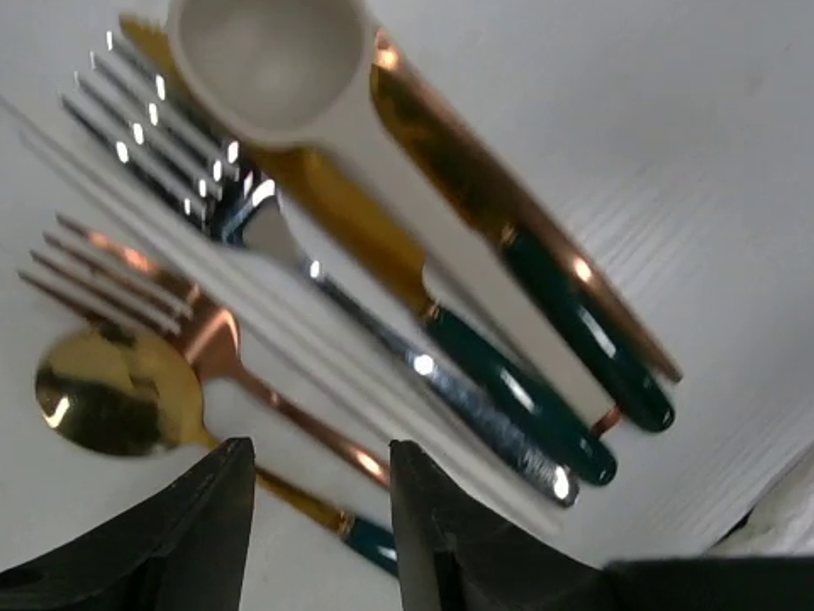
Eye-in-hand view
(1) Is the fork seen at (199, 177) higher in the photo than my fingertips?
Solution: yes
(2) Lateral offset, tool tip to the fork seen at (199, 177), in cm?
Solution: left: 3.4 cm
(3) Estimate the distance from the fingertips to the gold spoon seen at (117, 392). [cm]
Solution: 7.8 cm
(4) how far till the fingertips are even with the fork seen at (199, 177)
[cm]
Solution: 8.2 cm
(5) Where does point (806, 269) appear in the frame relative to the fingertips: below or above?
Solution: above
